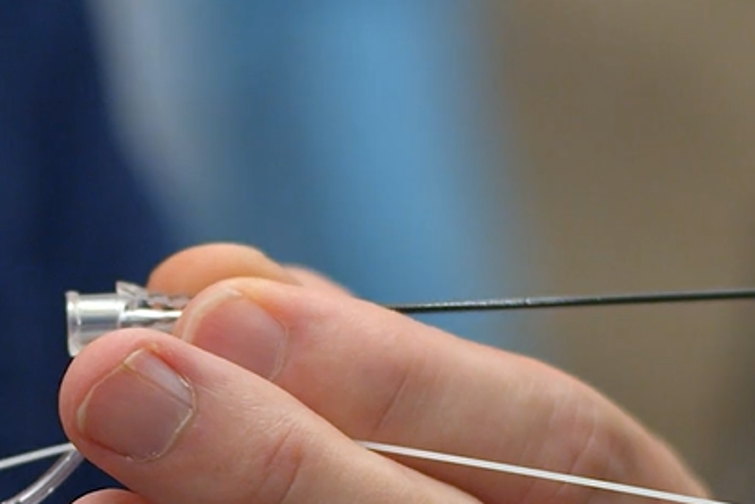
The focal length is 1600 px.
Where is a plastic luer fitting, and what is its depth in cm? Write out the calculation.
Location: (118, 312)
Edge pixels: (66, 319), (187, 299)
Size in pixels = sqrt((187 - 66)^2 + (319 - 299)^2) = 123 px
Physical size: about 1.4 cm
Distance = focal length * physical size / size in pixels = 1600 * 1.4 / 123 = 18.2 cm
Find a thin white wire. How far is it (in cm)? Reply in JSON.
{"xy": [526, 471], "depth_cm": 18.1}
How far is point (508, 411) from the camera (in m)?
0.183
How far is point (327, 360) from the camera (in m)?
0.178
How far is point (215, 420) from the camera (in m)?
0.166
